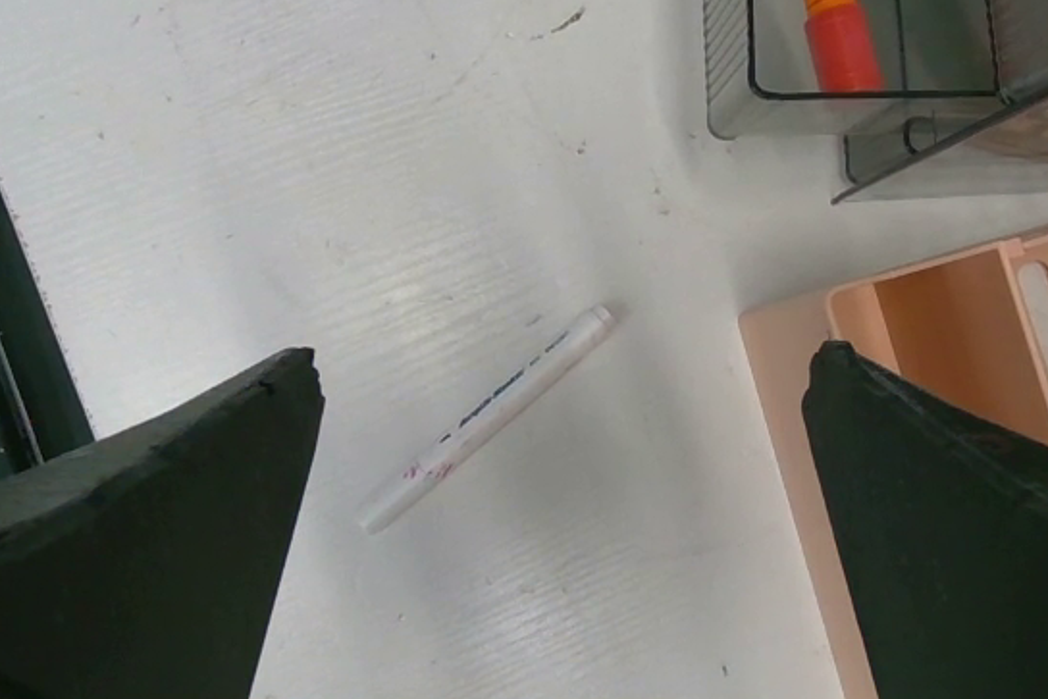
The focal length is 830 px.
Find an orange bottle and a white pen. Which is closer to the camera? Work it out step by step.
Orange bottle: at (837, 25), depth ≈ 28.3 cm
White pen: at (582, 337), depth ≈ 32.7 cm
Compare the depths: 28.3 < 32.7
Closer to the camera: orange bottle
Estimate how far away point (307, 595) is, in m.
0.309
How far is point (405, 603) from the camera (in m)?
0.313
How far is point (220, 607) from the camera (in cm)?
10.7
